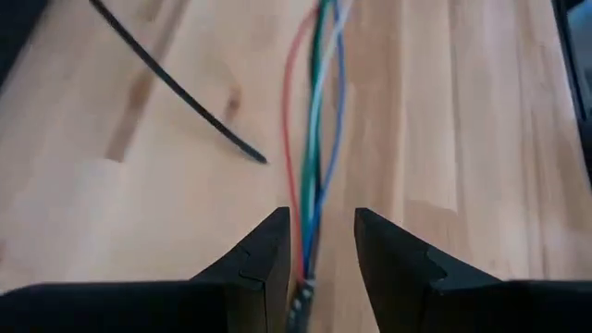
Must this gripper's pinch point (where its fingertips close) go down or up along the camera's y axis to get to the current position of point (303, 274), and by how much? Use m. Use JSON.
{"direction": "down", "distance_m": 0.045}

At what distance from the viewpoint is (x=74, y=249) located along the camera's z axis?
159 millimetres

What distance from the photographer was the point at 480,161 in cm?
24.2

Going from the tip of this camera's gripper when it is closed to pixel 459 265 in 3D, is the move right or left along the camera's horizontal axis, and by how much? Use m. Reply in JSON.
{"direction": "right", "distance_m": 0.025}

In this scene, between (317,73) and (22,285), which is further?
(317,73)

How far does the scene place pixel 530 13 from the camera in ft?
1.050

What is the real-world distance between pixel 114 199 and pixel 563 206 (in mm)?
348

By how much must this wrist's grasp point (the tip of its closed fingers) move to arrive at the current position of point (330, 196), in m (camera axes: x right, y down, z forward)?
(0.012, -0.001, 0.092)

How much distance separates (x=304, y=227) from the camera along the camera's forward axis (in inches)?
7.51

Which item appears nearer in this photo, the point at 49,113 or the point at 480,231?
the point at 49,113

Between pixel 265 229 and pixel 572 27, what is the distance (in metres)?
0.439

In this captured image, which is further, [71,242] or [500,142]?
[500,142]

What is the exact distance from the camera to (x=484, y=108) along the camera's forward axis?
259mm

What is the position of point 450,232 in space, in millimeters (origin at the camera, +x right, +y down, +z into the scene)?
(113, 47, 220)

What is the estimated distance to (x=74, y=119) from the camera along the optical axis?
173 mm

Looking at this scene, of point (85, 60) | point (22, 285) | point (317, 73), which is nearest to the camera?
point (22, 285)

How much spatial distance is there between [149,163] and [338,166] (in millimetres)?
120

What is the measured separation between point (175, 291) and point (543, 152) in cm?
32.9

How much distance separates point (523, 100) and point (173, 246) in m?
0.319

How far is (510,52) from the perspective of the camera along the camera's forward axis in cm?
29.1

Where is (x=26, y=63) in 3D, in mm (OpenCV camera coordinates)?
(-161, -63, 175)

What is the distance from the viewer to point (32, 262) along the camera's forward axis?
15.2cm

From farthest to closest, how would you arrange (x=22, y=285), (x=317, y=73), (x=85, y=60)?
(x=317, y=73), (x=85, y=60), (x=22, y=285)

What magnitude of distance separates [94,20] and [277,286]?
0.707 ft

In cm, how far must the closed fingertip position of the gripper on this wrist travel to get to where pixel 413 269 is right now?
4.8

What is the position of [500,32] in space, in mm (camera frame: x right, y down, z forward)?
(203, -137, 297)

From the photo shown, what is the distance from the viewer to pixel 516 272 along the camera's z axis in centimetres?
22.7
